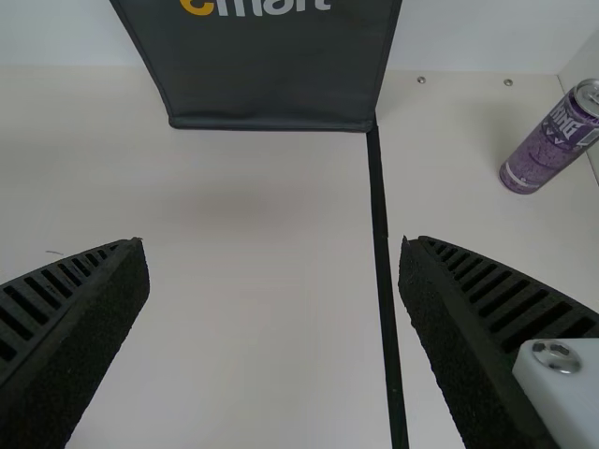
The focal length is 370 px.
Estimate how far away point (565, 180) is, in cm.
51.2
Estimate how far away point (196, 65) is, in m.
0.445
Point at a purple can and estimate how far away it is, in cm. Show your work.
Position in the image: (551, 141)
Opposite edges: (540, 122), (578, 156)
Apparent size = √((578 − 540)² + (156 − 122)²) = 51 px
Real size ≈ 5.5 cm
Depth = focal length × real size ÷ apparent size = 370 × 5.5 ÷ 51 = 39.9 cm
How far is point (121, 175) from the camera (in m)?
0.504
